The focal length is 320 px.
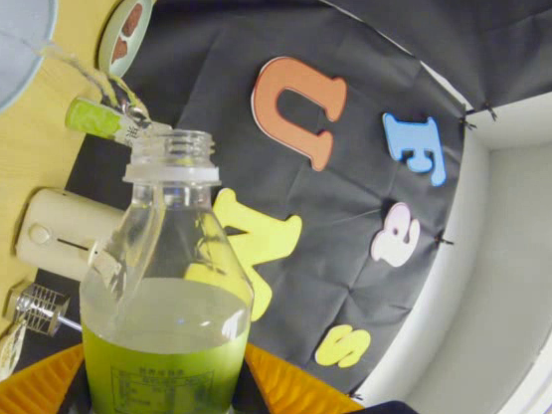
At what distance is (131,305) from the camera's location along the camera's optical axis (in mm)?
88

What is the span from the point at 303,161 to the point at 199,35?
46.7cm

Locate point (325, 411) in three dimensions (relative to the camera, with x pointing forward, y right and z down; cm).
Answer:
(8.7, 2.5, 7.7)

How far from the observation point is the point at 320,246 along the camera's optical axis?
95.1cm

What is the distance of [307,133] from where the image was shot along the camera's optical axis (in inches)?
34.10

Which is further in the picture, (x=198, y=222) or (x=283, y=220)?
(x=283, y=220)

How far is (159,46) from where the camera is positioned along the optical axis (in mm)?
642

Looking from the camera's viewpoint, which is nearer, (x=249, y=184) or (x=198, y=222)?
(x=198, y=222)

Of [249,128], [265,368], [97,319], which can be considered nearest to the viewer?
[97,319]

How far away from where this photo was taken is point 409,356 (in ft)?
4.471

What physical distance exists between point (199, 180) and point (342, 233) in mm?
914

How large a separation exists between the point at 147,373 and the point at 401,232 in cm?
114.3

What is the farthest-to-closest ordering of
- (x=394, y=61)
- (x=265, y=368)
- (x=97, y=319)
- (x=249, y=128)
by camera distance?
(x=394, y=61) > (x=249, y=128) > (x=265, y=368) > (x=97, y=319)

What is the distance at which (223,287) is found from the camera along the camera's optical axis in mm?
102

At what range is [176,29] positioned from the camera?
650 mm

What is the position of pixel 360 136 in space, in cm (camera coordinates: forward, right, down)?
(96.1, 27.8, -24.4)

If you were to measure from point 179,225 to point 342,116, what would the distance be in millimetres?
904

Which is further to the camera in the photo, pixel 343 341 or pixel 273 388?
pixel 343 341

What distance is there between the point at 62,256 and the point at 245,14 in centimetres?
80.4

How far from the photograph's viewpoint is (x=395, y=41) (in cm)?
95.6

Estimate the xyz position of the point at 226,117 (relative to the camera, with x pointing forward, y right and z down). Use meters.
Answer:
(0.752, -0.111, -0.249)

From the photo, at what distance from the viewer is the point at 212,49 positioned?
704 mm

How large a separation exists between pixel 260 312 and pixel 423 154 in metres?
0.872
